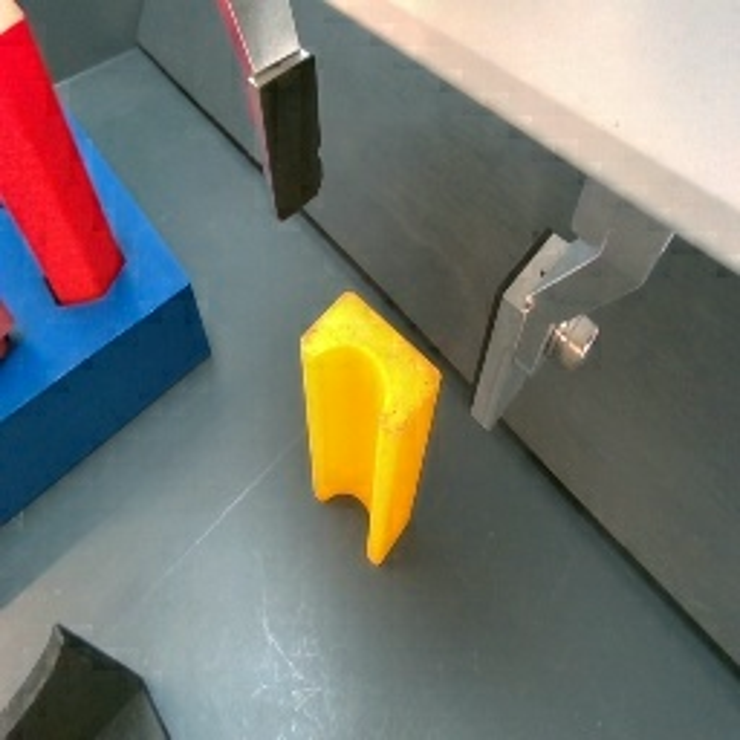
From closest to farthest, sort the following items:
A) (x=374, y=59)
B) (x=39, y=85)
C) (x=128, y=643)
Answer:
(x=39, y=85), (x=128, y=643), (x=374, y=59)

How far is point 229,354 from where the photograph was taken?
0.961 feet

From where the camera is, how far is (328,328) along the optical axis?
17.4 cm

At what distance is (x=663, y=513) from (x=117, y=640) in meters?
0.272

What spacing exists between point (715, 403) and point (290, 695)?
22.5 cm

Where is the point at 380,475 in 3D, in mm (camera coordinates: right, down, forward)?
(7, 31, 177)

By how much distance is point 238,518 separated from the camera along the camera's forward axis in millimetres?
244

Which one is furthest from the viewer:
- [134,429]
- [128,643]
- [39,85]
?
[134,429]

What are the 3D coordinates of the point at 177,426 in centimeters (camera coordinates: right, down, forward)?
(-11.0, 2.5, 26.8)

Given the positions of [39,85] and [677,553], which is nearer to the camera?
[39,85]

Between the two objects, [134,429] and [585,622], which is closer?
[585,622]

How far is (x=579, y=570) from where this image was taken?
0.776 ft

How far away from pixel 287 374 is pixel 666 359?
0.685 feet

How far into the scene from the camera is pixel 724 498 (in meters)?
0.211

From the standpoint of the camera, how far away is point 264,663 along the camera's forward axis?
21.2 centimetres

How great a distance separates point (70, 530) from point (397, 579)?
0.174 metres

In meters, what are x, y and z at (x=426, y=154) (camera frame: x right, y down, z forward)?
(0.042, -0.104, 0.290)

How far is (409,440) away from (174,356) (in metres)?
0.167

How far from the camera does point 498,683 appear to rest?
0.694ft

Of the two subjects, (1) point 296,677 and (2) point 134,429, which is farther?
(2) point 134,429

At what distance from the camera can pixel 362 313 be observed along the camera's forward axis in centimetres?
17.8

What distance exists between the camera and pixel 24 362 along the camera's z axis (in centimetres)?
22.4
